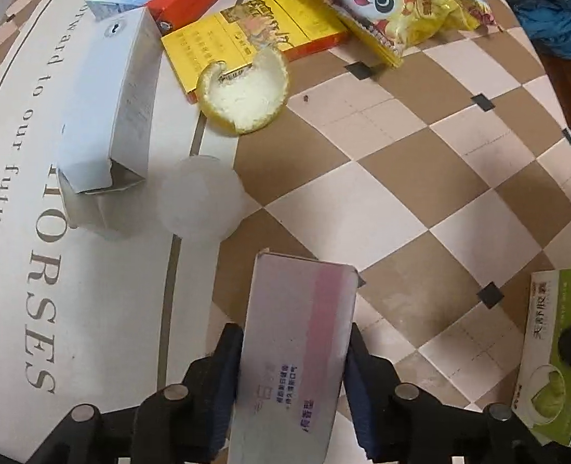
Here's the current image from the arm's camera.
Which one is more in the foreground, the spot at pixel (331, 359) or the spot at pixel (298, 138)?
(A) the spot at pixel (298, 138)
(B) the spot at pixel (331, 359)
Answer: (B)
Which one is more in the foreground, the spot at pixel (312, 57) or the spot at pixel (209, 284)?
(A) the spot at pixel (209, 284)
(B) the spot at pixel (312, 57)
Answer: (A)
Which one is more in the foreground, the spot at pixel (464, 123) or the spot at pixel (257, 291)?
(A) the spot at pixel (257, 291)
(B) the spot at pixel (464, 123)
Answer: (A)
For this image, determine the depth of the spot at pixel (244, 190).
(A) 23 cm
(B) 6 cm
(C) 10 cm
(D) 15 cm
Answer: (D)
